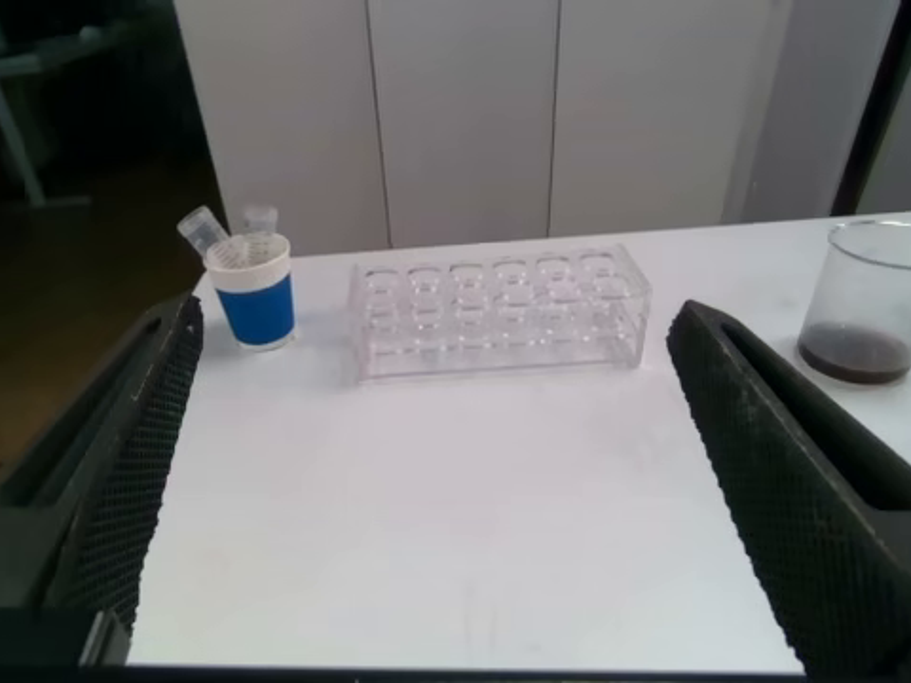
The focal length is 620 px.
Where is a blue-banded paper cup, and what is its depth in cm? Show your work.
Location: (251, 276)
Edge pixels: (247, 239), (254, 349)
Apparent size = sqrt((254 - 247)**2 + (349 - 239)**2) = 110 px
Actual size ~ 10.2 cm
Distance = focal length * actual size / apparent size = 620 * 10.2 / 110 = 57.5 cm
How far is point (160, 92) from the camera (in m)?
3.48
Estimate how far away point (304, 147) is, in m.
1.34
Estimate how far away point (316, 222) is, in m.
1.44
